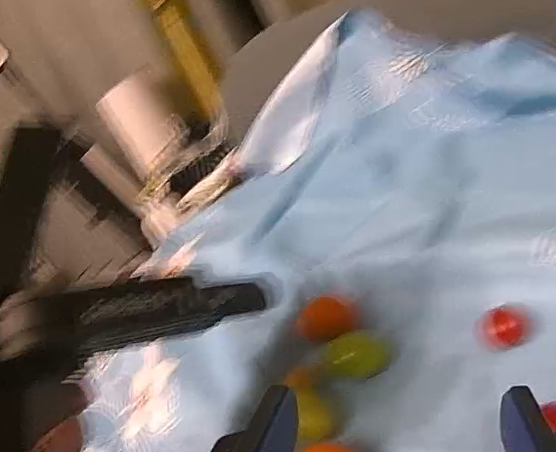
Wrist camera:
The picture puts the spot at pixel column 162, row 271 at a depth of 59 centimeters.
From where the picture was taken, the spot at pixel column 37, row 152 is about 17 centimeters away.
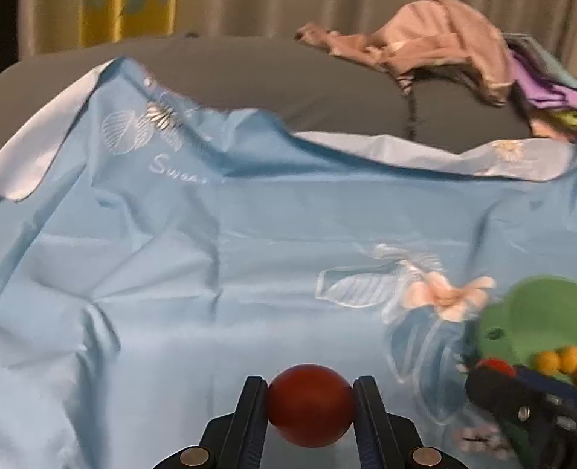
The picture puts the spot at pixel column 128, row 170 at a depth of 47 centimeters.
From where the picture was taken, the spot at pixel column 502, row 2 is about 94 centimeters away.
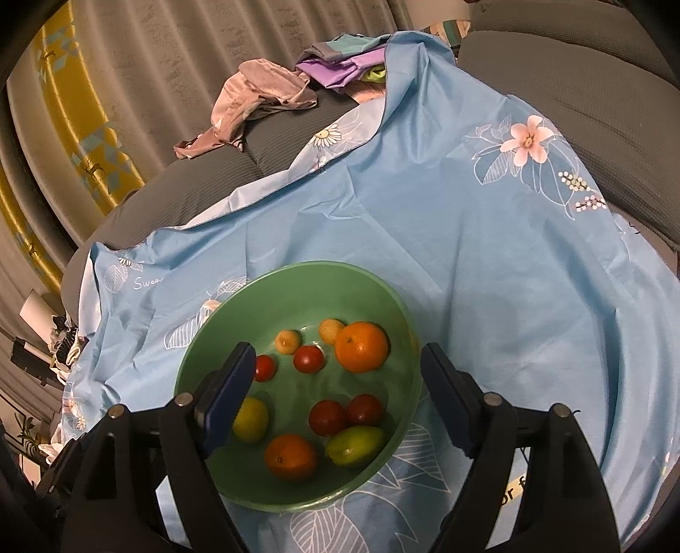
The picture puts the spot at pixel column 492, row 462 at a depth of 4 centimeters.
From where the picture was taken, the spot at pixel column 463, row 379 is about 8 centimeters away.
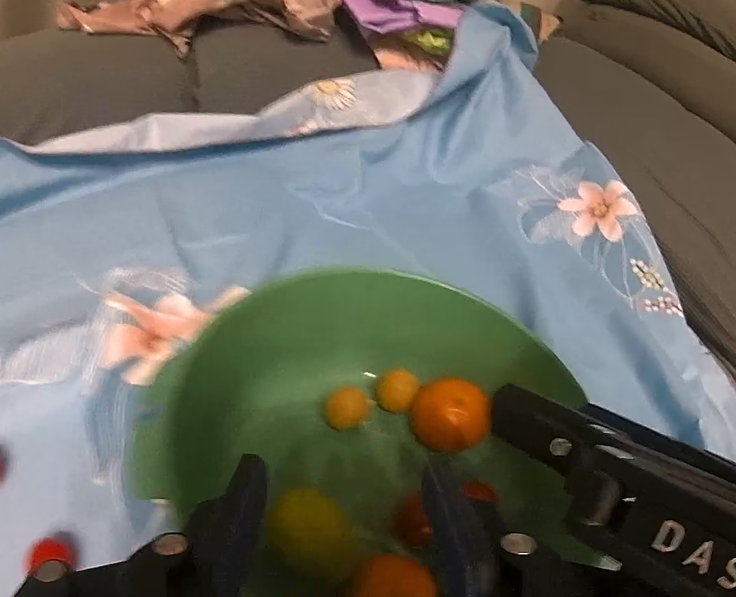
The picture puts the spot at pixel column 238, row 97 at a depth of 48 centimeters.
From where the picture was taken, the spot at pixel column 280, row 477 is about 21 centimeters away.
